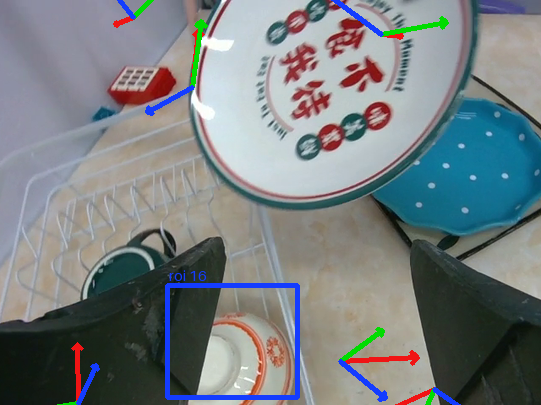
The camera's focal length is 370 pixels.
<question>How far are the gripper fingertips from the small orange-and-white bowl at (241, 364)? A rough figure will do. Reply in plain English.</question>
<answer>The small orange-and-white bowl at (241, 364) sits 8 inches from the gripper's fingertips.</answer>
